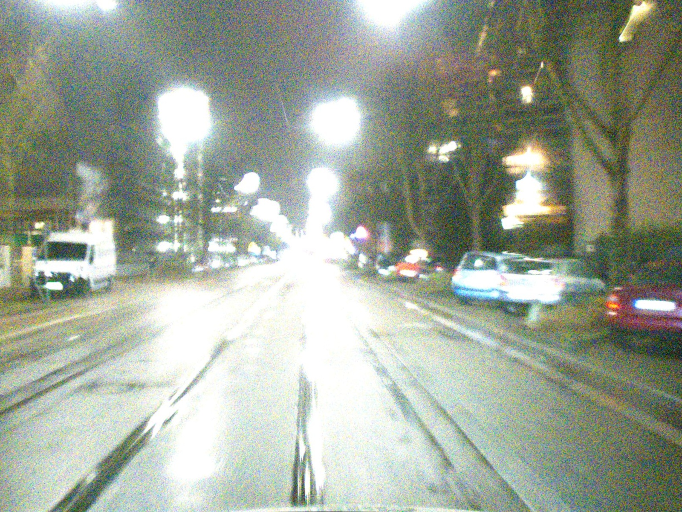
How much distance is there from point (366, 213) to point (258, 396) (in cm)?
4827

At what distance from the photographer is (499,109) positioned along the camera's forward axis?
26718mm

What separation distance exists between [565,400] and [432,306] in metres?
13.4

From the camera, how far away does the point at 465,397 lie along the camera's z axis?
298 inches

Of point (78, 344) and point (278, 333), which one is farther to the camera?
point (278, 333)

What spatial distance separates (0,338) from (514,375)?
9.73 m

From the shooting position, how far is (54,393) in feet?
25.5

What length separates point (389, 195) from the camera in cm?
5655

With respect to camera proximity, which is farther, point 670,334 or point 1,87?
point 1,87

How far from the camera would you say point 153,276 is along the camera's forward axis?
45.8 metres

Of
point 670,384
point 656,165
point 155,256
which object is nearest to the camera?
point 670,384

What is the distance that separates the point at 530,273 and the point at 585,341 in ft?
21.3

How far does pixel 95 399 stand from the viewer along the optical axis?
739 centimetres

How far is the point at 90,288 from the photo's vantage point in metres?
25.7

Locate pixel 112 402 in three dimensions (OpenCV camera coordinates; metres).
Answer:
(-2.49, 1.51, 7.43)

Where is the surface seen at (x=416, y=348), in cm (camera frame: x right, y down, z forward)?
(121, 141, 1109)

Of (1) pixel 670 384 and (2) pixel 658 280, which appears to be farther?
(2) pixel 658 280

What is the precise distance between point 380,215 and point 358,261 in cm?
390

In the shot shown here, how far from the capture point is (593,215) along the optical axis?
3435 centimetres

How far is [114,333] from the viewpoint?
1380 centimetres

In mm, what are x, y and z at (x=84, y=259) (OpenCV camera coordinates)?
(-9692, 126, 25793)

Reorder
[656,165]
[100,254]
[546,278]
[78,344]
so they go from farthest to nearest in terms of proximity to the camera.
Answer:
[656,165] > [100,254] > [546,278] > [78,344]

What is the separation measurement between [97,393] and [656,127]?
106 ft
